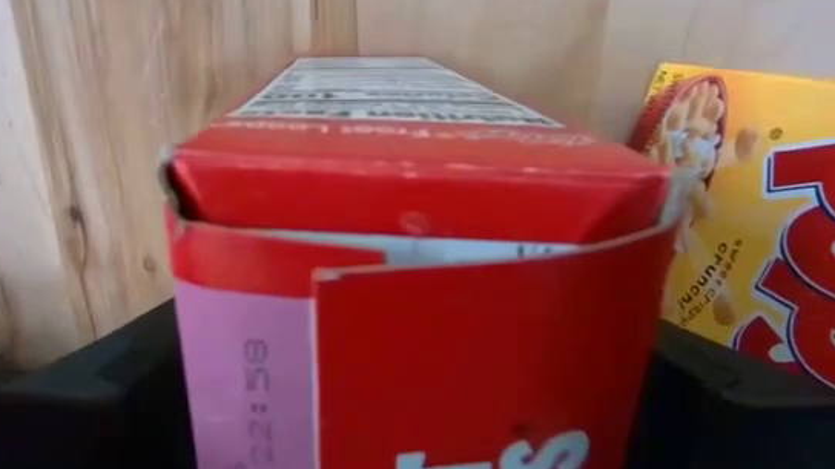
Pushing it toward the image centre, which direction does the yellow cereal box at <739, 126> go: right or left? left
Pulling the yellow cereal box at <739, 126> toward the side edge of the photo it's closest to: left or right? right
